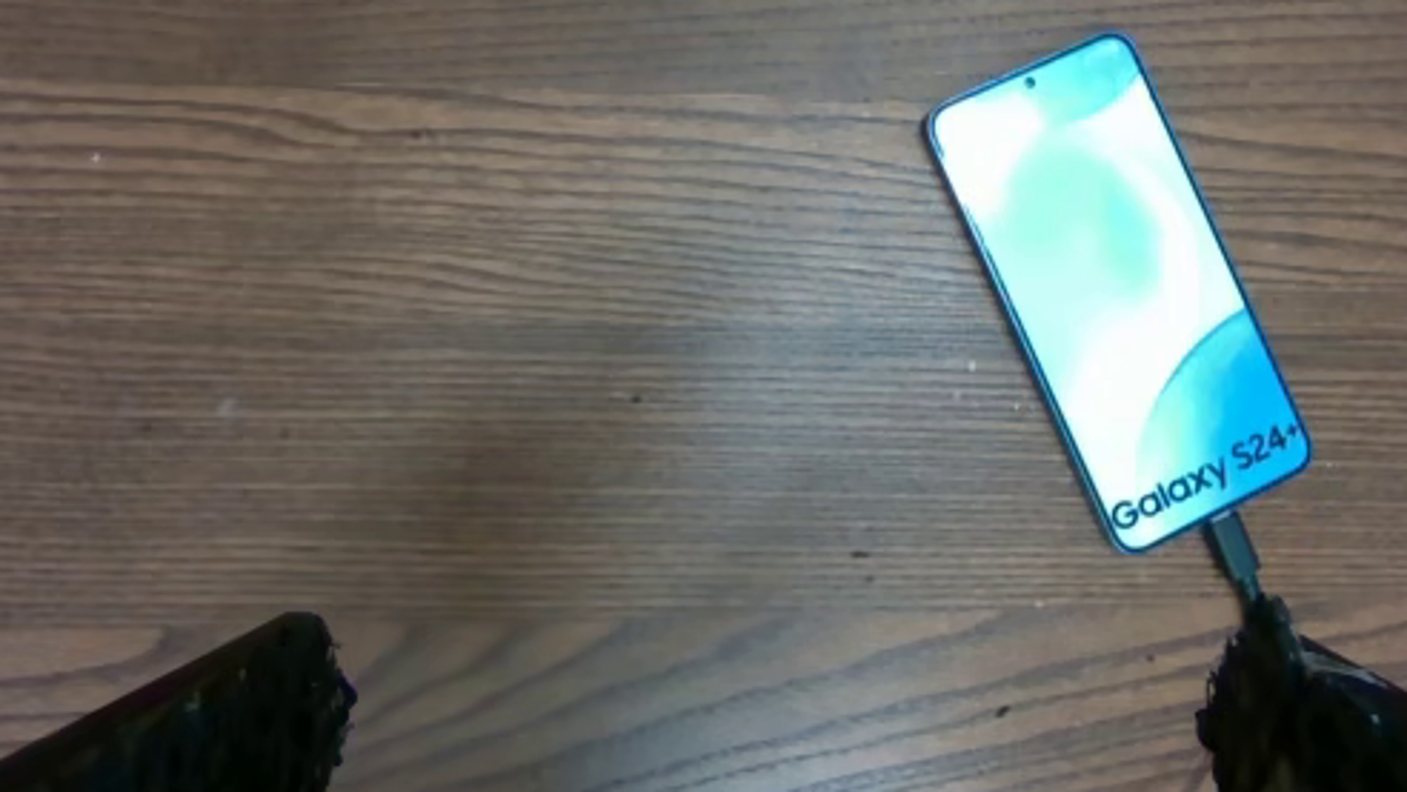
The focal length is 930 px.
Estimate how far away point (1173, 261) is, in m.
0.300
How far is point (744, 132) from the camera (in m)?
0.294
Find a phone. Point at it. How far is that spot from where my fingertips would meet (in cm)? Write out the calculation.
Where the fingertips would meet: pixel (785, 667), depth ≈ 9.5 cm
Phone: pixel (1113, 275), depth ≈ 29.8 cm
Ahead = object depth - fingertip depth = 29.8 - 9.5 = 20.3 cm
Right of the fingertips ≈ 10.3 cm
Down from the fingertips ≈ -5.4 cm
Distance = sqrt(ahead^2 + right^2 + down^2) = sqrt(20.3^2 + 10.3^2 + (-5.4)^2) = 23.4 cm
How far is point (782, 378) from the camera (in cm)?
29.3
